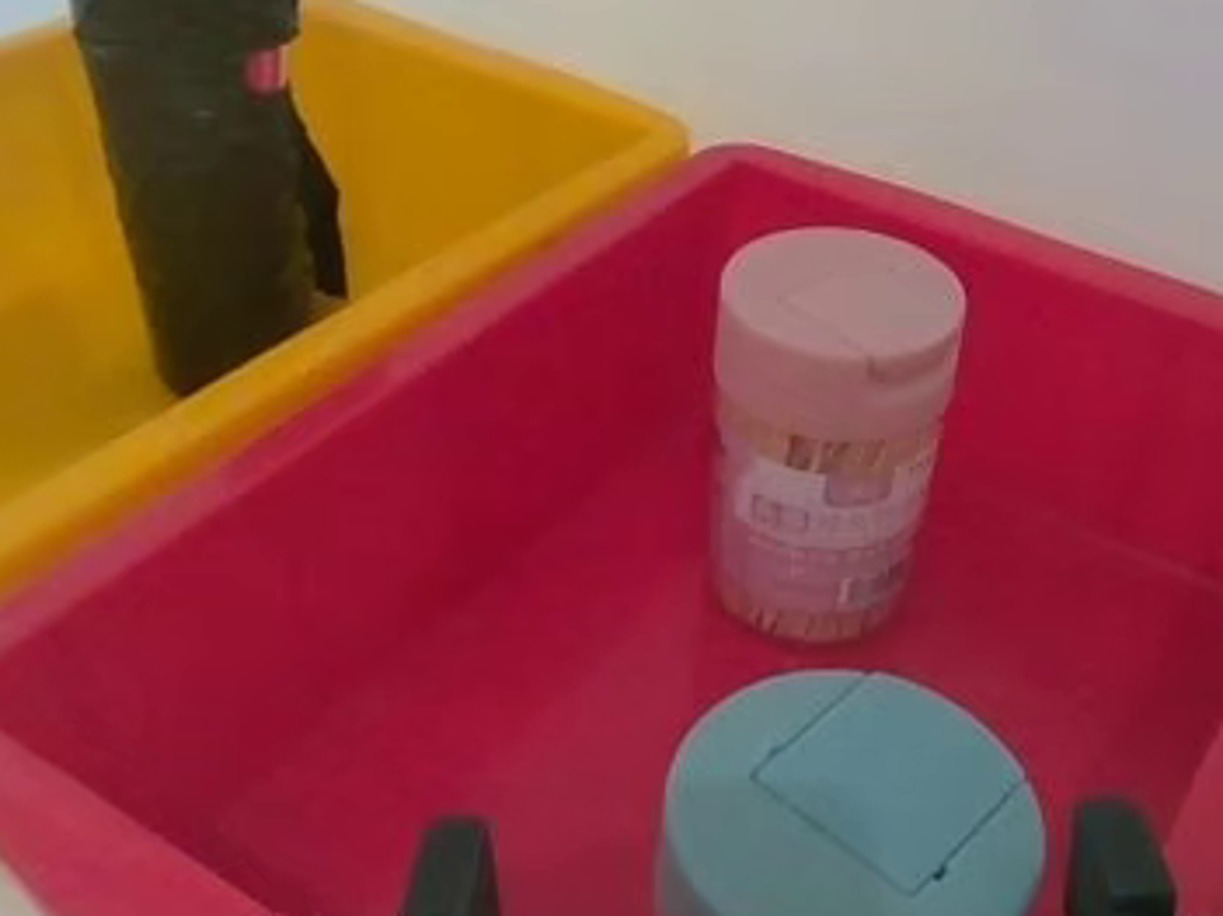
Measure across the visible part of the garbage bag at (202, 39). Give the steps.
Physical size ≈ 4.7 cm
Edges: (85, 59), (298, 24)
Size in the image = √((298 − 85)² + (59 − 24)²) = 216 px
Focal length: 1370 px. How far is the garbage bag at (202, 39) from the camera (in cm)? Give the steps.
Depth = focal length × physical size ÷ size in the image = 1370 × 4.7 ÷ 216 = 29.8 cm
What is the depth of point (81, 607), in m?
0.219
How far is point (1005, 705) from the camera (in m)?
0.300
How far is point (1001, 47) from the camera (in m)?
0.397
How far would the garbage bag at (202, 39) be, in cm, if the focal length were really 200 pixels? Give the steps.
Depth = focal length × physical size ÷ size in the image = 200 × 4.7 ÷ 216 = 4.4 cm
